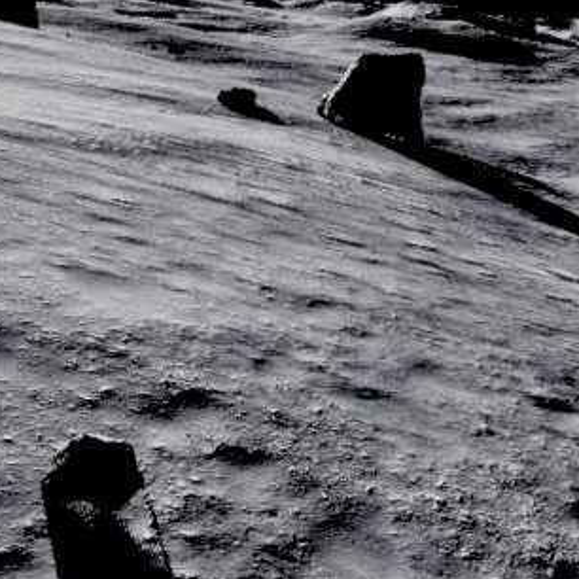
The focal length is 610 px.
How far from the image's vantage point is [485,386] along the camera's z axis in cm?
896

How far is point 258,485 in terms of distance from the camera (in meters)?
5.42

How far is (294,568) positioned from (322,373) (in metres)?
3.44

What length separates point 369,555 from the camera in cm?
497

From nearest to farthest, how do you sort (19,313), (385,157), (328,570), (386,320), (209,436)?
(328,570)
(209,436)
(19,313)
(386,320)
(385,157)

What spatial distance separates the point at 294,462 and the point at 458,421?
283 cm

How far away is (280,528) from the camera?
498cm

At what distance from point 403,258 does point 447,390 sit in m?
6.89

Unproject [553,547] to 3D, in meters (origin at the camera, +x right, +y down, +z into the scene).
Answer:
(2.68, 2.63, 5.76)

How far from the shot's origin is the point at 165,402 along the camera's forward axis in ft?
20.5

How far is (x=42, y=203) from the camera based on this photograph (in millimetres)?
11092

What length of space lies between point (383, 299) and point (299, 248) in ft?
8.23

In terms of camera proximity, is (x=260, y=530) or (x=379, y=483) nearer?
(x=260, y=530)

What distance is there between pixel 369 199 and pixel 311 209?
16.4 feet

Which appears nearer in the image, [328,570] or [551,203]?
[328,570]

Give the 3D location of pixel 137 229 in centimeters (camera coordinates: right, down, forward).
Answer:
(-270, -101, 1121)

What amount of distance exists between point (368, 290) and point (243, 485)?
22.5 ft

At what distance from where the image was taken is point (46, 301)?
7.44 meters

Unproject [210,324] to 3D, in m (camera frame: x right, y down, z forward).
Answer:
(-1.04, 0.50, 8.20)

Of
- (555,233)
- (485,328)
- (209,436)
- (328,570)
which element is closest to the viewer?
(328,570)

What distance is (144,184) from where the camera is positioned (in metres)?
14.5

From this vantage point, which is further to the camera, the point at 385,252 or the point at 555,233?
the point at 555,233

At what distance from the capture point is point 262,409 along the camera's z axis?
21.7ft
